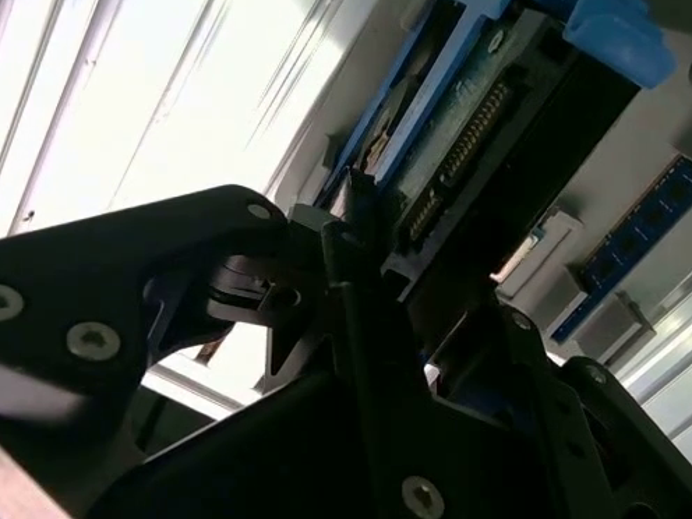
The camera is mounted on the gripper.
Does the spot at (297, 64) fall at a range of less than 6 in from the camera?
no
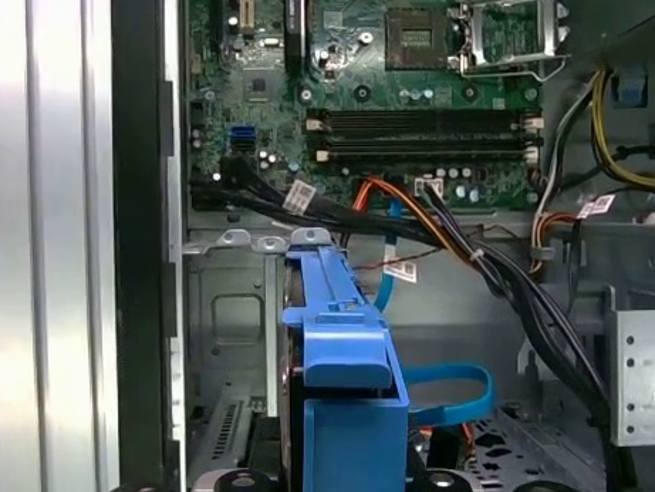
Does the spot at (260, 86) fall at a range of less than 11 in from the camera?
no
